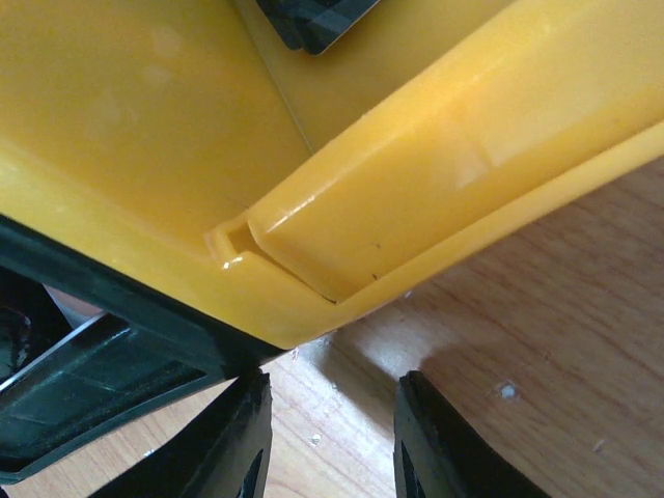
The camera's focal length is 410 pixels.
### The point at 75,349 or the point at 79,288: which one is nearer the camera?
I'd say the point at 79,288.

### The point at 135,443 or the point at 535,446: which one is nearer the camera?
The point at 535,446 is closest.

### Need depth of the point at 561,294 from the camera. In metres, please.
That's 0.081 m.

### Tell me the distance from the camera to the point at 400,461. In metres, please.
The point at 400,461 sits about 0.090 m away.

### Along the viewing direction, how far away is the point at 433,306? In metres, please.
It's roughly 0.093 m from the lens.

